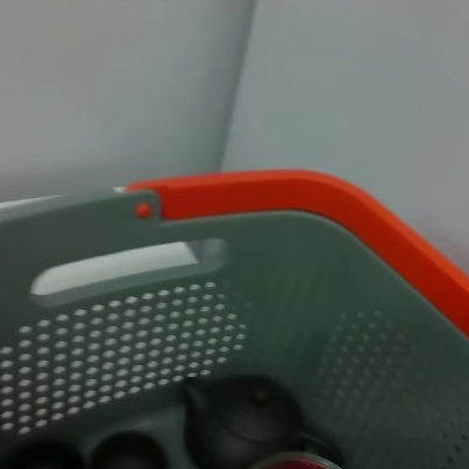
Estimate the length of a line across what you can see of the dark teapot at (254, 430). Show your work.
True size ~ 8.0 cm
Edge pixels: (186, 435), (309, 427)
Size in the image = sqrt((309 - 186)**2 + (435 - 427)**2) = 123 px
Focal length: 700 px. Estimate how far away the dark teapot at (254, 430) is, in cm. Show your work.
Distance = focal length * true size / size in the image = 700 * 8.0 / 123 = 45.5 cm
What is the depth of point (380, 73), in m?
0.52
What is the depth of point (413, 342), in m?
0.39
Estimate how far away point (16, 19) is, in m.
0.55
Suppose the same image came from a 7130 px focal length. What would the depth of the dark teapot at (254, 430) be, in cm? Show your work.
Distance = focal length * true size / size in the image = 7130 * 8.0 / 123 = 463.7 cm
